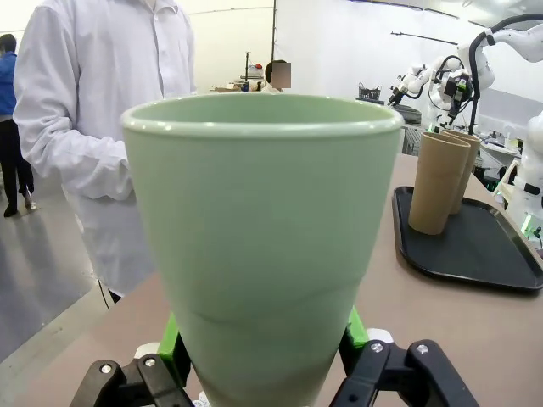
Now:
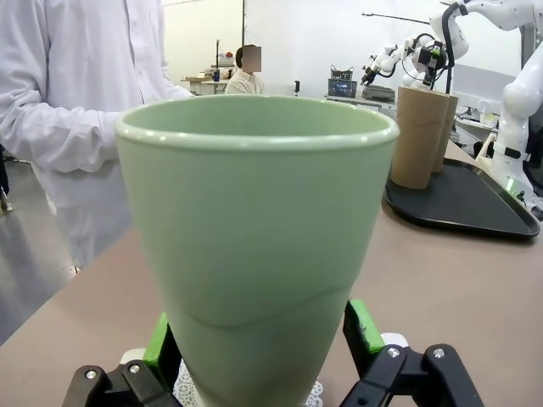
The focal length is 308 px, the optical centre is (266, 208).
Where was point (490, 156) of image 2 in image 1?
[512, 184]
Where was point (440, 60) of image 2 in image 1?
[466, 93]
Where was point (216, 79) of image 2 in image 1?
[245, 91]
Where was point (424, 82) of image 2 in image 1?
[449, 115]
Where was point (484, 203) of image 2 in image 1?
[496, 250]
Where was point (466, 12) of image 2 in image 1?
[493, 42]
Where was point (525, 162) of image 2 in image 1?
out of view
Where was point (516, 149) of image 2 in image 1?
[535, 186]
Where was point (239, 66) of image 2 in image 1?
[268, 81]
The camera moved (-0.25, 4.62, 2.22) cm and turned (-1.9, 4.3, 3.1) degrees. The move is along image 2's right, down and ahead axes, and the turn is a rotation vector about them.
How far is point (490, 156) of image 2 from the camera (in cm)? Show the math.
In image 1: (512, 184)
Lens distortion: too large to triangulate
Depth by eye ≈ 174.0 cm
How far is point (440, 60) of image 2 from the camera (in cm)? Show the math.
In image 1: (466, 93)
Lens distortion: too large to triangulate
Depth by eye ≈ 75.0 cm
